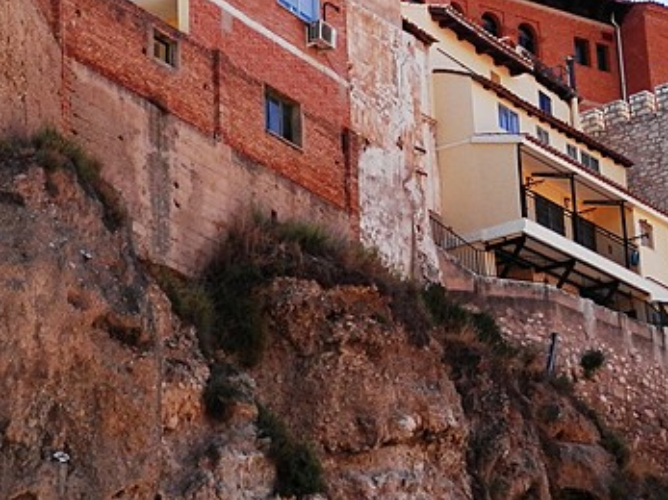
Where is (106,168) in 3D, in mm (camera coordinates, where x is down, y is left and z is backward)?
(-1217, 3371, -33311)

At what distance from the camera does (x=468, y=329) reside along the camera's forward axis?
39.3 metres

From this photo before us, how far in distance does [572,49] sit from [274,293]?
27.7 m

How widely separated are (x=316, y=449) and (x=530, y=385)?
7.80m

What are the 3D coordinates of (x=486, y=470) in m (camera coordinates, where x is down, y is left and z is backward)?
(3.56, -2.46, -36.22)

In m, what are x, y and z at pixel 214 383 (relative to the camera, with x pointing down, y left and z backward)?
(1.87, 1.67, -31.43)

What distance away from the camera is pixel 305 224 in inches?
1468

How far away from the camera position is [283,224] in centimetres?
3670

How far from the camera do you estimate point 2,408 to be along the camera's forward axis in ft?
89.2

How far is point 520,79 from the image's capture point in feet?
171

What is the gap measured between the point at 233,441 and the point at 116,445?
2.70 m

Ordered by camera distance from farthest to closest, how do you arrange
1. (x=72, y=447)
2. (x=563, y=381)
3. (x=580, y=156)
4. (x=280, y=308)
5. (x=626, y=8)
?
(x=626, y=8) → (x=580, y=156) → (x=563, y=381) → (x=280, y=308) → (x=72, y=447)

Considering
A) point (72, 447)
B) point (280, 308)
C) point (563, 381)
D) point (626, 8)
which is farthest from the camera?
point (626, 8)

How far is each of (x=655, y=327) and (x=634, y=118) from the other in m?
9.22

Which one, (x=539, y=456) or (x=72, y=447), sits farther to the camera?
(x=539, y=456)

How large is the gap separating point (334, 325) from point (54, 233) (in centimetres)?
675

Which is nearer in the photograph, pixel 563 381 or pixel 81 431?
pixel 81 431

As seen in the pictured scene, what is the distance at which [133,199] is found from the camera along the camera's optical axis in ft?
110

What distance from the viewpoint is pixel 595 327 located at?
4339cm

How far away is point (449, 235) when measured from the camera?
4519 cm

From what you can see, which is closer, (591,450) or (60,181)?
(60,181)

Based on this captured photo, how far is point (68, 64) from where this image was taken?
109ft

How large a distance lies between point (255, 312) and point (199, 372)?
3149 millimetres
